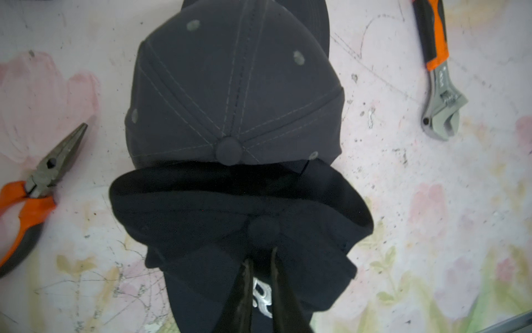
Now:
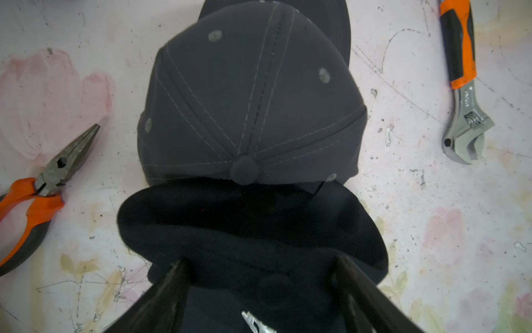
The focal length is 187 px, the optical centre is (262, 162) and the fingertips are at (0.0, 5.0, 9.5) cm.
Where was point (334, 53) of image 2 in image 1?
[308, 37]
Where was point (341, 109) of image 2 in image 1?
[318, 89]
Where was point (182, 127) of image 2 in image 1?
[166, 113]
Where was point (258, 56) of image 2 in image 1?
[234, 42]
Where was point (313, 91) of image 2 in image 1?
[291, 73]
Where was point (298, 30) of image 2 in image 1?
[272, 16]
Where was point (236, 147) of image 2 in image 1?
[220, 129]
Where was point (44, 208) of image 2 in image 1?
[36, 209]
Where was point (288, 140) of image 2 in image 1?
[269, 120]
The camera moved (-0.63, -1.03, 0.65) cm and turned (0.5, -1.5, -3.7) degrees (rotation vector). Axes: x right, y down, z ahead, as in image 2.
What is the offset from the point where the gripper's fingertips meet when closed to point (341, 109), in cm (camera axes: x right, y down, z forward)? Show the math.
Same point in image 1: (318, 89)
Lens distortion: small
With the camera's turn undone = (318, 89) rotated by (-0.5, 1.5, 3.7) degrees = (328, 94)
Disparity in y = 94 - 109 = -15 px
Pixels from centre = 94 - 162 = -68 px
Depth = (focal length · move down - pixels from centre · move ahead) / disparity = (187 · (-1.03) - (-68) · 0.65) / (-15) = (-192.61 - (-44.2)) / (-15) = -148.41 / (-15) = 9.9 cm
Right of the camera ≈ 4.2 cm
Down from the camera ≈ -2.6 cm
From the fingertips = (right, down, depth) - fingertips = (4.2, -2.6, 9.9) - (0.0, 5.0, 9.5) = (4.2, -7.6, 0.4) cm
Between the fingers? no
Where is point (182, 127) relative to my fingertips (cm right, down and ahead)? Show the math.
Same point in image 1: (166, 113)
Lens distortion: small
With the camera's turn undone = (166, 113) rotated by (-0.5, 1.5, 3.7) degrees = (176, 110)
Disparity in y = 110 - 127 = -17 px
Pixels from centre = 110 - 162 = -52 px
Depth = (focal length · move down - pixels from centre · move ahead) / disparity = (187 · (-1.03) - (-52) · 0.65) / (-17) = (-192.61 - (-33.8)) / (-17) = -158.81 / (-17) = 9.3 cm
Right of the camera = (x - centre x) · depth / focal length = (182 - 262) · 9.3 / 187 = -4.0 cm
Down from the camera = (y - centre y) · depth / focal length = (127 - 162) · 9.3 / 187 = -1.7 cm
From the fingertips = (right, down, depth) - fingertips = (-4.0, -1.7, 9.3) - (0.0, 5.0, 9.5) = (-4.0, -6.7, -0.2) cm
Between the fingers? no
